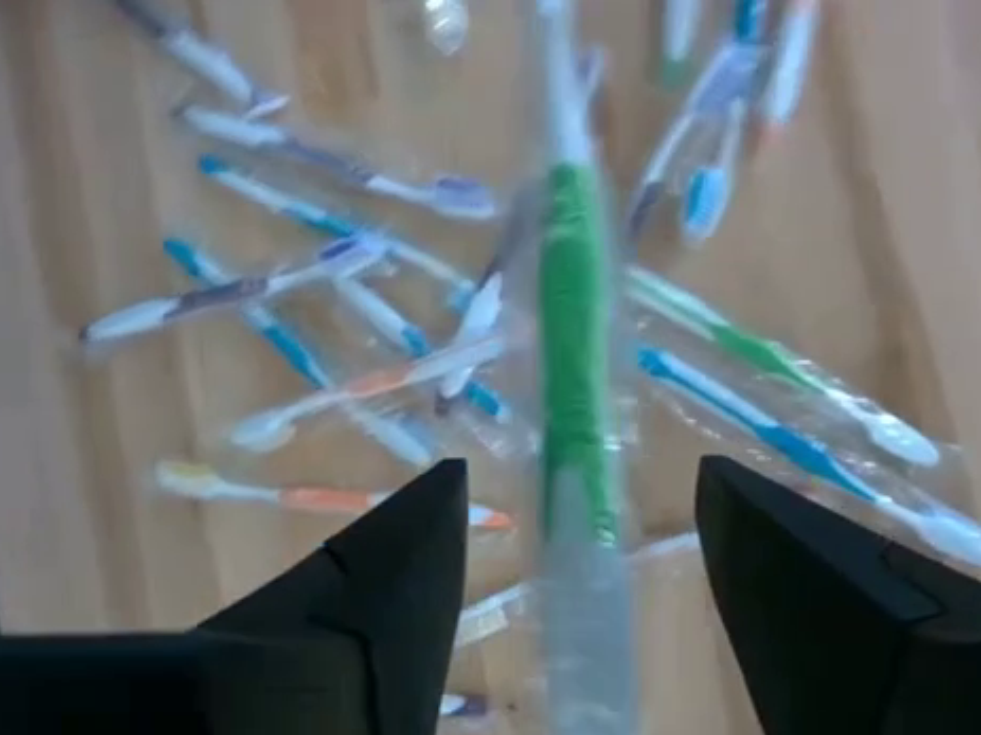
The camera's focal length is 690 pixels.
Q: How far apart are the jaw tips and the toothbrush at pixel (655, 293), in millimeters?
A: 222
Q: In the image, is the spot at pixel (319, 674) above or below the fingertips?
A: below
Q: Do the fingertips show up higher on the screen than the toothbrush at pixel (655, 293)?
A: no
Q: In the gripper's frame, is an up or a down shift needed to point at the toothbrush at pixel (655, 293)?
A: down
